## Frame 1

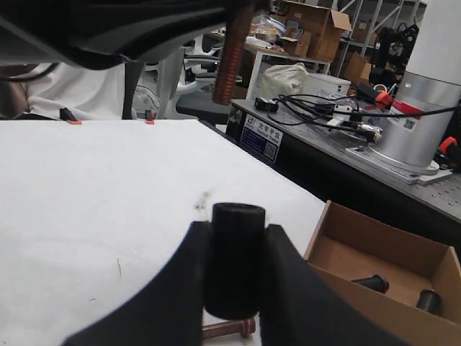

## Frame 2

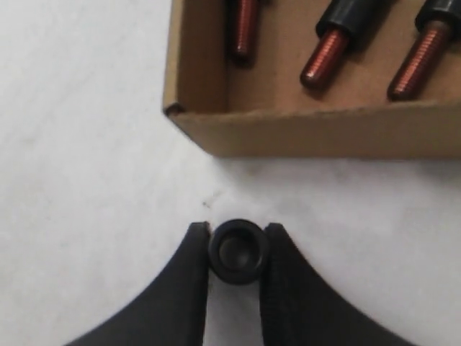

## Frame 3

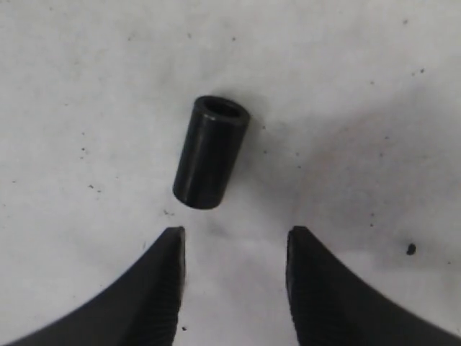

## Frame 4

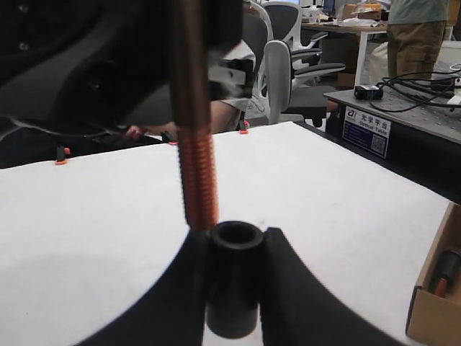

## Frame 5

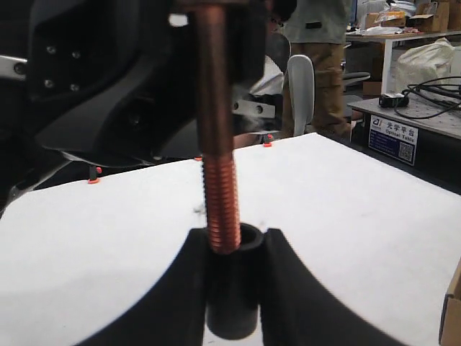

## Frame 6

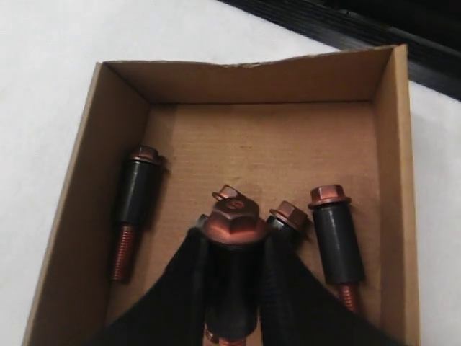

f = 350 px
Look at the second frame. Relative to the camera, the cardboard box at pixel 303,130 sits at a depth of 9 cm.
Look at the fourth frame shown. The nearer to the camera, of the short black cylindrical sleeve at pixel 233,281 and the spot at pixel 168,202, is the short black cylindrical sleeve at pixel 233,281.
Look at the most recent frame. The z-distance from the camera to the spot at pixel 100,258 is 19 cm.
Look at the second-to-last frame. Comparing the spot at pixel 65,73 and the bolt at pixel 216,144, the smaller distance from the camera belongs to the bolt at pixel 216,144.
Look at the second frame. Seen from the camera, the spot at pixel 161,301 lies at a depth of 7 cm.
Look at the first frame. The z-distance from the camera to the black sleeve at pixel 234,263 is 11 cm.
